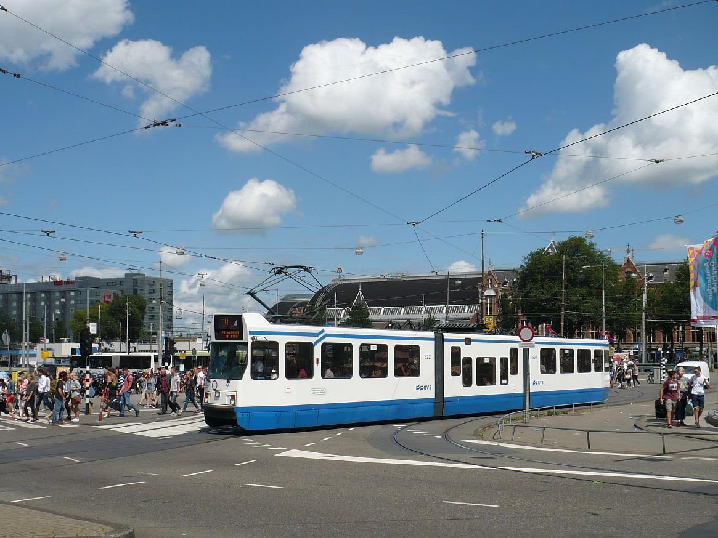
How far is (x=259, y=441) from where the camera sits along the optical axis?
1717 cm

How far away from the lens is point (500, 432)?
1789 centimetres

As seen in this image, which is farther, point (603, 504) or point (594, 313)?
point (594, 313)

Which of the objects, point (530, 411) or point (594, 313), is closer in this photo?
point (530, 411)

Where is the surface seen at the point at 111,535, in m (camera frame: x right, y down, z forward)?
(-2.26, 2.44, 6.97)

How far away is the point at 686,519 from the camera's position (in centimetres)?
812

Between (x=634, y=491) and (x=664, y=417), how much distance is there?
13.5 meters

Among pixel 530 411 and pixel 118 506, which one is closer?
pixel 118 506

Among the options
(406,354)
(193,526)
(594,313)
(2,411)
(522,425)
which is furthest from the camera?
(594,313)

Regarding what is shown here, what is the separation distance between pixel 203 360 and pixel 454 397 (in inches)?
1937

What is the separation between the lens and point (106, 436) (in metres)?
18.9

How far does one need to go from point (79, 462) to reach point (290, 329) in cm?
666

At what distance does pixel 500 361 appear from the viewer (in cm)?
2586

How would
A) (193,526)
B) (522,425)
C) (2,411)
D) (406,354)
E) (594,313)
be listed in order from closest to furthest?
(193,526) → (522,425) → (406,354) → (2,411) → (594,313)

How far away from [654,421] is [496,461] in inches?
413

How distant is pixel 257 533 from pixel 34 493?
4.31 m

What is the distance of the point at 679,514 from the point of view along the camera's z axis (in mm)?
8392

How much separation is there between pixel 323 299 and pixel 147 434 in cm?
1142

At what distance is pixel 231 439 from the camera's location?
17.6 m

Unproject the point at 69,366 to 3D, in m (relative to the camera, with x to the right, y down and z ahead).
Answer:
(-23.12, 7.80, 60.90)

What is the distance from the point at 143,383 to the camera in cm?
3856

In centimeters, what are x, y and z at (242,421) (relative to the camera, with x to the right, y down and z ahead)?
(-276, 361, 1806)

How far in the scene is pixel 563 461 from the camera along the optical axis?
13.5 metres
